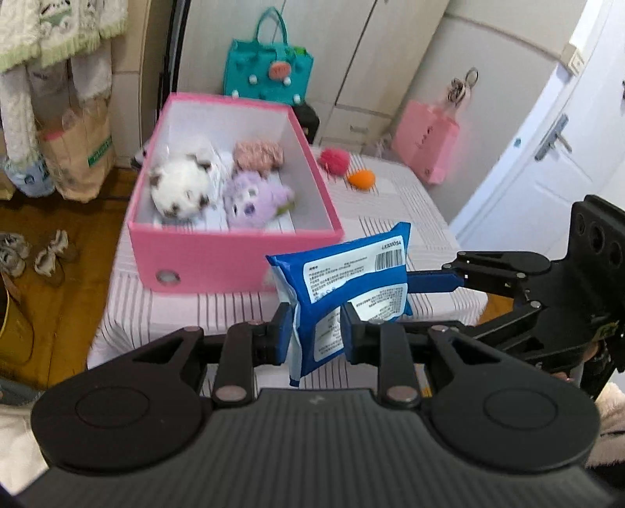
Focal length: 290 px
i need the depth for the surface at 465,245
119.7 cm
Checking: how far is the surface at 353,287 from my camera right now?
17.3 cm
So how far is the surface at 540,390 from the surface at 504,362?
1.7 cm
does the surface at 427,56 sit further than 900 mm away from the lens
yes
